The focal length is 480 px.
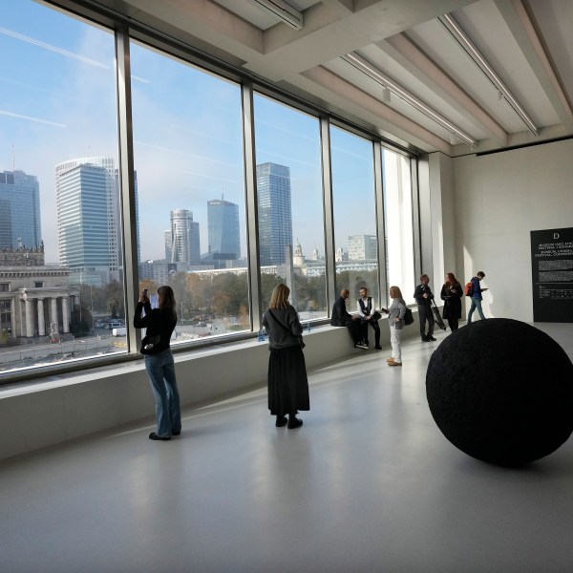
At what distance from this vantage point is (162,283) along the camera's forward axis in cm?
737

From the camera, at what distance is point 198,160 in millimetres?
8078

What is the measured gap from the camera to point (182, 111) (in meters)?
7.86

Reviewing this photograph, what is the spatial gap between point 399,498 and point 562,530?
1.08m

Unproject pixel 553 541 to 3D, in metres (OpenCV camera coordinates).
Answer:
(1.67, 1.60, 3.03)

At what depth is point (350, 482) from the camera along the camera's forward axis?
403 centimetres

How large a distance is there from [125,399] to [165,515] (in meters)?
2.68

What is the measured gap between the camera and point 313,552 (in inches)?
118

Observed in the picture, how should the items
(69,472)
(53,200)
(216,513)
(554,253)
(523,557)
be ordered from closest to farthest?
(523,557) < (216,513) < (69,472) < (53,200) < (554,253)

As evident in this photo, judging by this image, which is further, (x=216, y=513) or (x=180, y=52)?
(x=180, y=52)

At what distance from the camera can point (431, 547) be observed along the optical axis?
9.85 feet

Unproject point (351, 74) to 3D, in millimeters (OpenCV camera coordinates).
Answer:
(1299, -4199, 9594)

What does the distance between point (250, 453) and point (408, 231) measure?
467 inches

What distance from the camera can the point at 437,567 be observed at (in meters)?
2.80

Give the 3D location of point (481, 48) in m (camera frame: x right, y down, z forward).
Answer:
(3.57, -4.36, 8.84)

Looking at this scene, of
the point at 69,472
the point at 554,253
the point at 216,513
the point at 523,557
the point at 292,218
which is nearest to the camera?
the point at 523,557

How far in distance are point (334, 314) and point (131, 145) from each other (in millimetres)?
5535

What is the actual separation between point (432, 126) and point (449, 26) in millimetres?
5819

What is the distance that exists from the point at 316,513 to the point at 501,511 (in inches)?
51.7

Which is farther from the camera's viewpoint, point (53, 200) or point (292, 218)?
point (292, 218)

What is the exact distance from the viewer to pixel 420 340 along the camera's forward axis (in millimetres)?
12234

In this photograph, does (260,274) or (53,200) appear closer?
(53,200)

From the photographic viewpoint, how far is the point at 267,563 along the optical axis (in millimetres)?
2895
